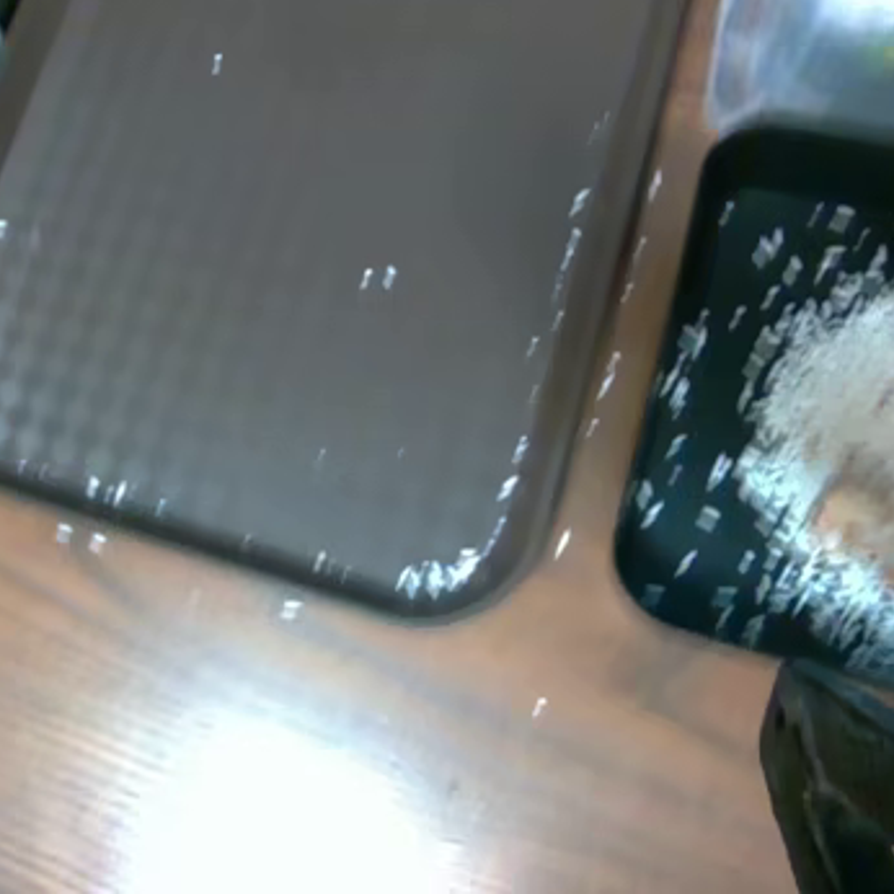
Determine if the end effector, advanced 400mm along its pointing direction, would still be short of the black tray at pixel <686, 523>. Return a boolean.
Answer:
False
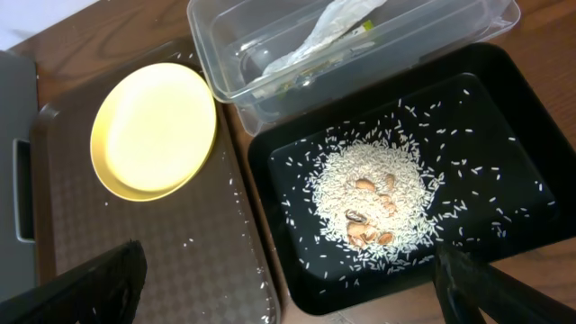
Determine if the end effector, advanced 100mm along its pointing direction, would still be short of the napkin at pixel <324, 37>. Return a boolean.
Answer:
True
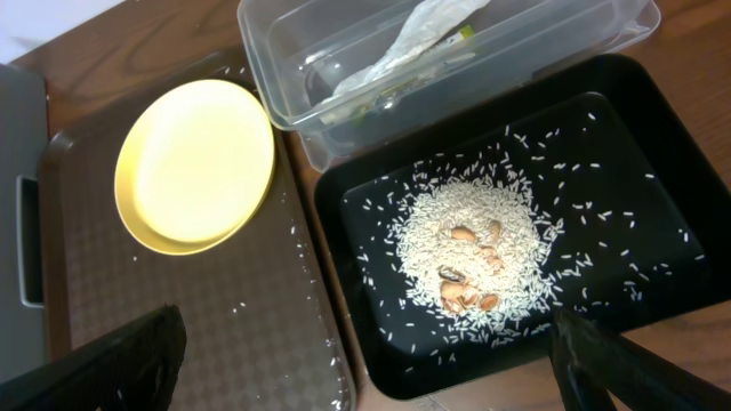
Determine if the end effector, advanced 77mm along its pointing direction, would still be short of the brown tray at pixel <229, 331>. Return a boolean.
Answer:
True
